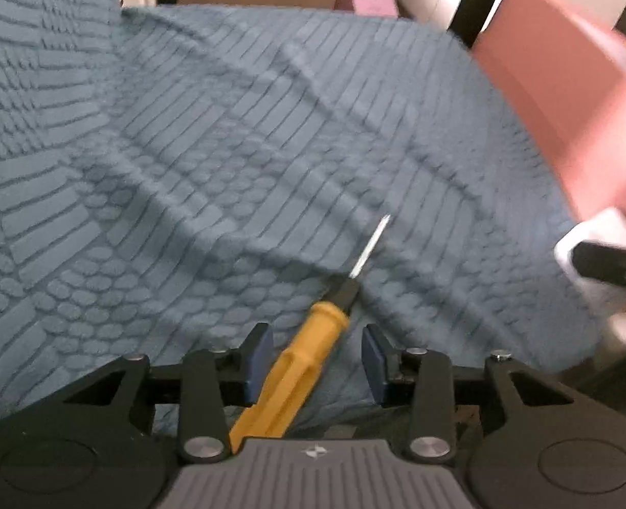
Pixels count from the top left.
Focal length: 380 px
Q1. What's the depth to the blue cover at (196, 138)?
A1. The blue cover at (196, 138) sits about 226 mm away.

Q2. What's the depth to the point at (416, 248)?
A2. The point at (416, 248) sits about 216 mm away.

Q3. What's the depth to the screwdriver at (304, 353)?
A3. The screwdriver at (304, 353) sits about 159 mm away.

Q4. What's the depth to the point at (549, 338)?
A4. The point at (549, 338) sits about 203 mm away.

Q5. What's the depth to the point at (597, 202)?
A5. The point at (597, 202) sits about 251 mm away.

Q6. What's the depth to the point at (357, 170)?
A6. The point at (357, 170) sits about 237 mm away.

